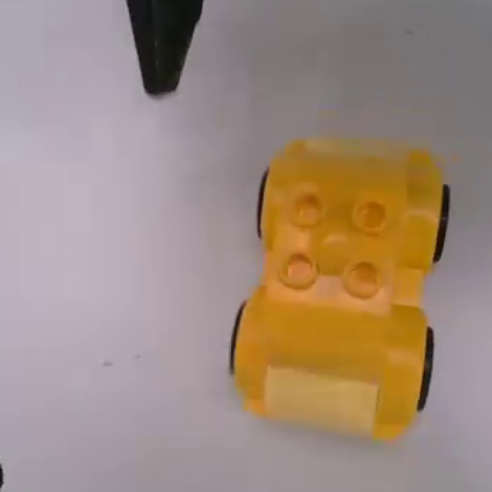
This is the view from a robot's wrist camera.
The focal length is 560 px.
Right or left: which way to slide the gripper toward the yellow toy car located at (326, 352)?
Hmm, right.
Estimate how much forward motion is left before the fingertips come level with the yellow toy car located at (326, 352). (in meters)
Around 0.055 meters to go.
